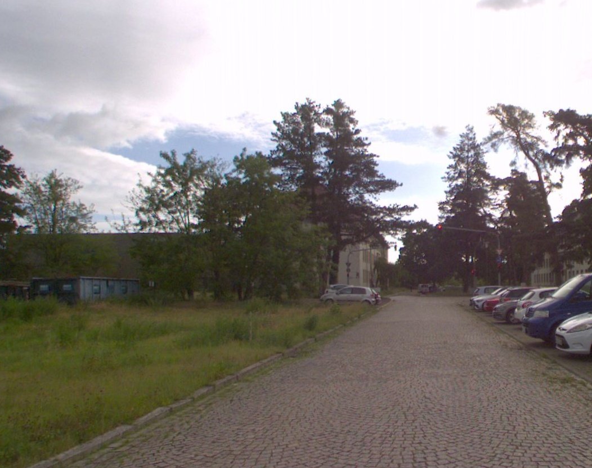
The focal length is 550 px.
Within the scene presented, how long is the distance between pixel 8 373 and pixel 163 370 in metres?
2.63

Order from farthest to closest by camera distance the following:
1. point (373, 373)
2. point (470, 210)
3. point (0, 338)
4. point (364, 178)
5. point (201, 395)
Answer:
point (470, 210)
point (364, 178)
point (0, 338)
point (373, 373)
point (201, 395)

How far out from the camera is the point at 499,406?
20.3 ft

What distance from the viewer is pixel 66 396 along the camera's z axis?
793cm

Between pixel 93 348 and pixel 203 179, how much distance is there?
77.7 feet

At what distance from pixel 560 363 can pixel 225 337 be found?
299 inches

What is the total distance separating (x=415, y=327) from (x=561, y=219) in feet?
70.6

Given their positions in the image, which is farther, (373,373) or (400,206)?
(400,206)

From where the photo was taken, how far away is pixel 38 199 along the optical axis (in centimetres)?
6588

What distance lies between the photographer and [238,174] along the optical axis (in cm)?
3823

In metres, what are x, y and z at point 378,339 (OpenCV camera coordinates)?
(2.41, 2.97, 15.30)

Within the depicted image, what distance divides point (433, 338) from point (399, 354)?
3632 millimetres

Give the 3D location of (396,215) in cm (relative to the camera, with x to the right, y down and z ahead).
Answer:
(1137, -203, 5976)

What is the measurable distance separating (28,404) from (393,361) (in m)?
6.03

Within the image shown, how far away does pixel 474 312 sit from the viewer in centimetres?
2963

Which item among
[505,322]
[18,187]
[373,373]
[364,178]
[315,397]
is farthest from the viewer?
[18,187]

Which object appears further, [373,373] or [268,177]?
[268,177]

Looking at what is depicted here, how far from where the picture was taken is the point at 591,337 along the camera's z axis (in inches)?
399

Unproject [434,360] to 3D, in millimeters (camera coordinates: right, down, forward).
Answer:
(2819, 2524, 10597)

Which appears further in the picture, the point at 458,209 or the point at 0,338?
the point at 458,209

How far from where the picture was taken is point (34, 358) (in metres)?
12.7

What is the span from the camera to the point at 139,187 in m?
39.4

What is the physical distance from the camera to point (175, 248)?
116 ft
